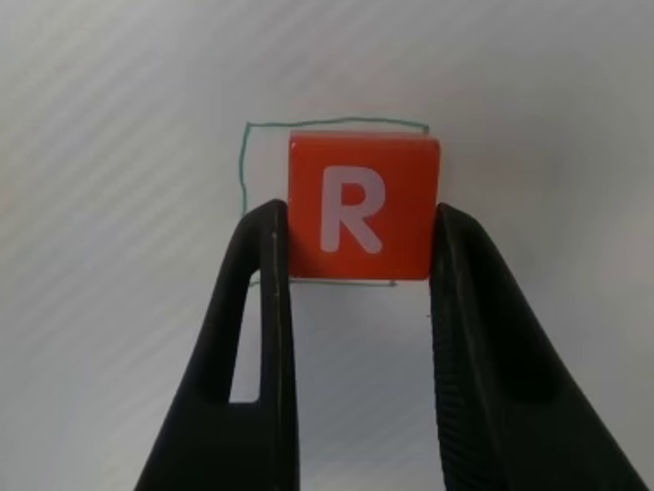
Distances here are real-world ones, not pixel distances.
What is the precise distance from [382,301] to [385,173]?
4.1cm

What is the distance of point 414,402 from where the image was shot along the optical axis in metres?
0.154

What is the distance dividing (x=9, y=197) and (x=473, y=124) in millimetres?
110

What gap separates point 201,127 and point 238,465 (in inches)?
3.23

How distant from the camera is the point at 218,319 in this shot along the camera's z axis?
0.093 meters

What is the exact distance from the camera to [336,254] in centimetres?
12.1

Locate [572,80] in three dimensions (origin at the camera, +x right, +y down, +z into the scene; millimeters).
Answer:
(56, -38, 132)

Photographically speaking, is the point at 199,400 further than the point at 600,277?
No

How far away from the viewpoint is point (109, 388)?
0.146 meters

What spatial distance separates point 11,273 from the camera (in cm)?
13.5

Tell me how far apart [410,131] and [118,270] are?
78 millimetres

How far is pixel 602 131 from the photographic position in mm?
136

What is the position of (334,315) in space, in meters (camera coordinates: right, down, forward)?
(0.002, 0.018, 0.145)

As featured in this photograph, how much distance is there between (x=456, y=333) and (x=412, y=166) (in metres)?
0.037

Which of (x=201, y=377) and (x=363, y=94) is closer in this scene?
(x=201, y=377)

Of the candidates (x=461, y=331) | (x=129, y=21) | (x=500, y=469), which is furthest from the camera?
(x=129, y=21)

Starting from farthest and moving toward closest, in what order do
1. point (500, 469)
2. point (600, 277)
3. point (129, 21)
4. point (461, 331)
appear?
point (600, 277) → point (129, 21) → point (461, 331) → point (500, 469)

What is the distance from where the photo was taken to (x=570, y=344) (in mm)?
153

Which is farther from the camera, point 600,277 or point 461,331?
point 600,277

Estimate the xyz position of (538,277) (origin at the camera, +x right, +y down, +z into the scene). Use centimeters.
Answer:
(5.4, 0.8, 14.6)

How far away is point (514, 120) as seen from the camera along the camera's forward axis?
0.134 meters

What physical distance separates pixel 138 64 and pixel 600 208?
0.377 ft

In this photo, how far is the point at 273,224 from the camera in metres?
0.116
